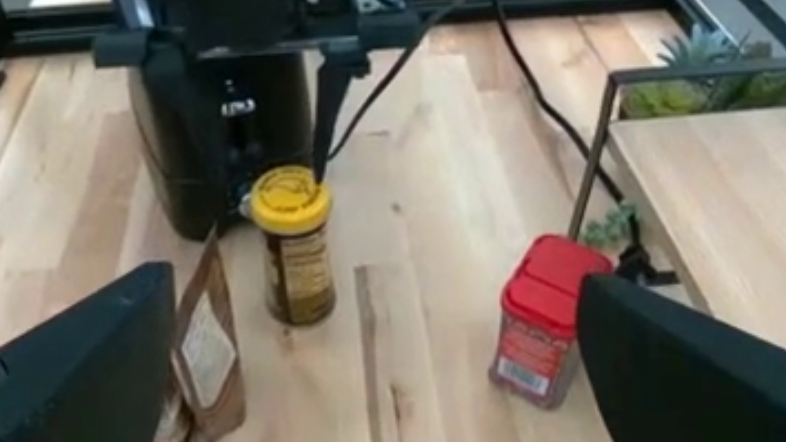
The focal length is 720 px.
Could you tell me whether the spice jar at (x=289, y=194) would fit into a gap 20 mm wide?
Nope
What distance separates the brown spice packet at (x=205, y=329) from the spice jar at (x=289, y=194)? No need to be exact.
96 mm
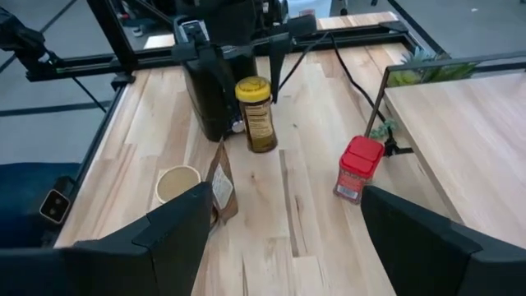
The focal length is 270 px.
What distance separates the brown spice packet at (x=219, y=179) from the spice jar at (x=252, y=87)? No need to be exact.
129 mm
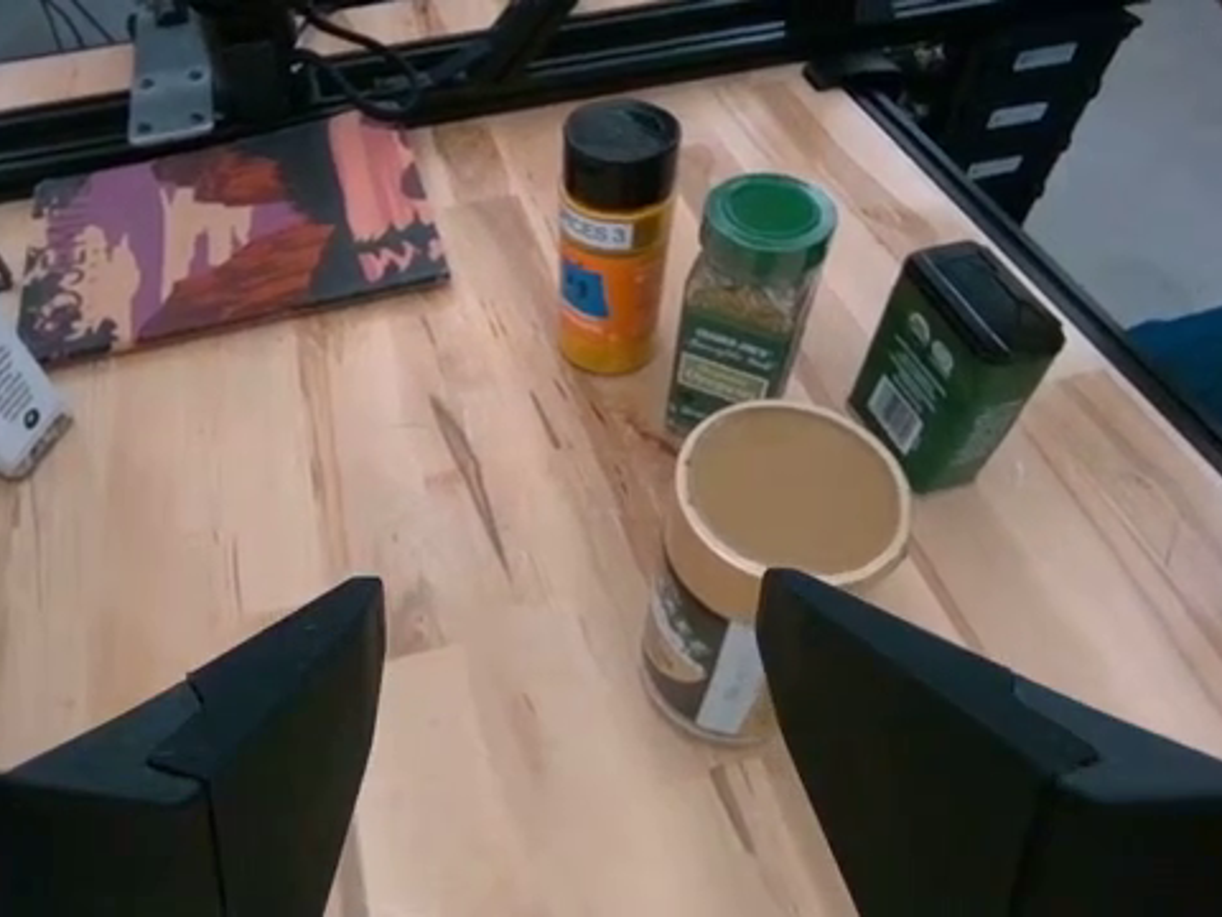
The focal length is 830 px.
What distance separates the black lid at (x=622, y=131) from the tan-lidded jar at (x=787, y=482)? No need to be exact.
162 mm
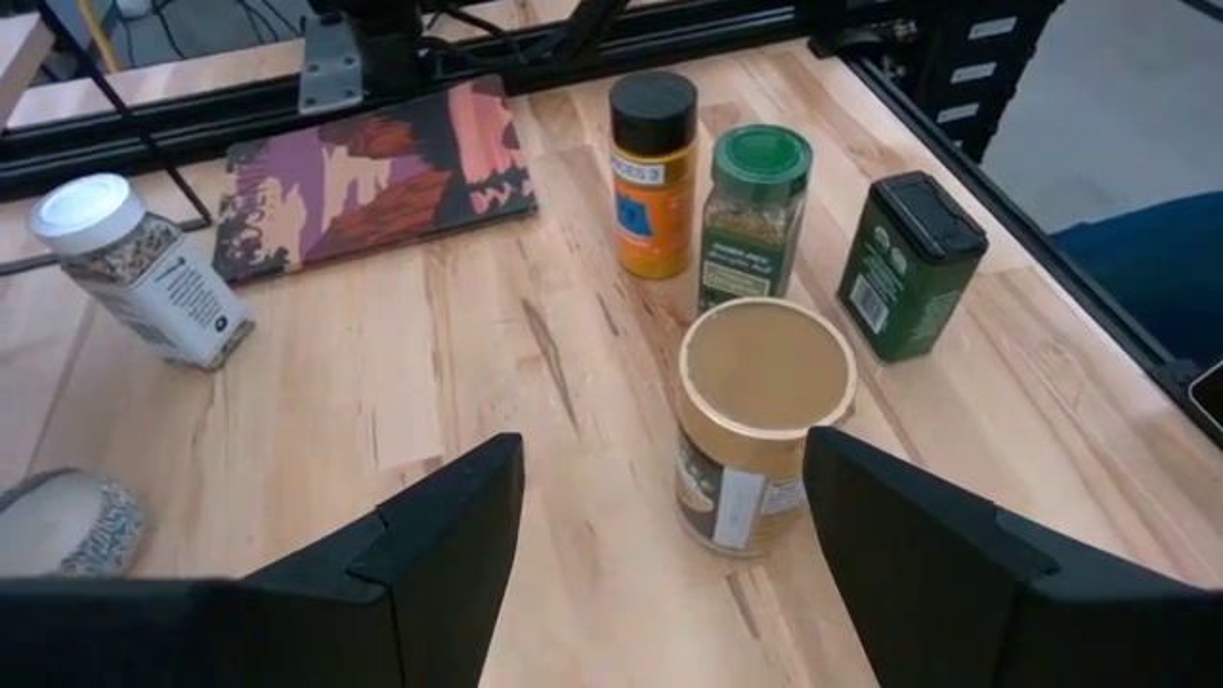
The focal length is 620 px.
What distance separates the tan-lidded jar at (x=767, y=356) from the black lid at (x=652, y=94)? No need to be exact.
161 mm
